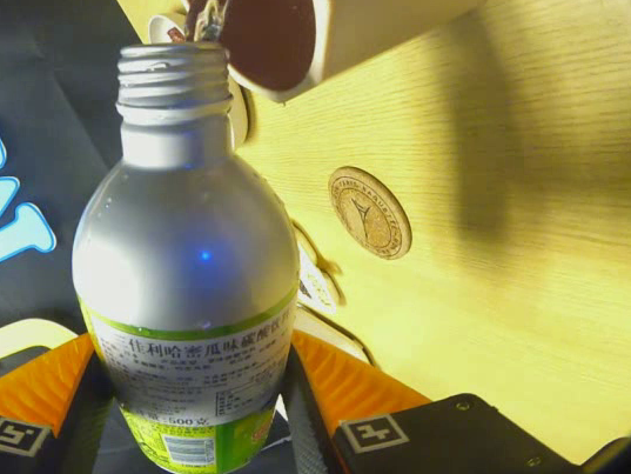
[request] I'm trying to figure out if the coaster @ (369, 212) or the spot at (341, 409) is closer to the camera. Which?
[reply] spot at (341, 409)
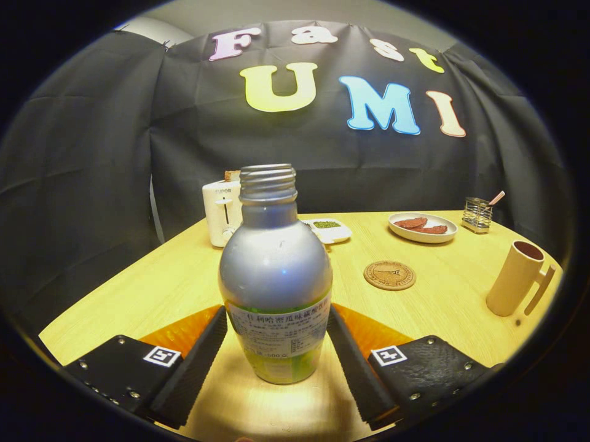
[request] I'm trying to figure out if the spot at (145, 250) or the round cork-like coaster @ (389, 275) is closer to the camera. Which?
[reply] round cork-like coaster @ (389, 275)
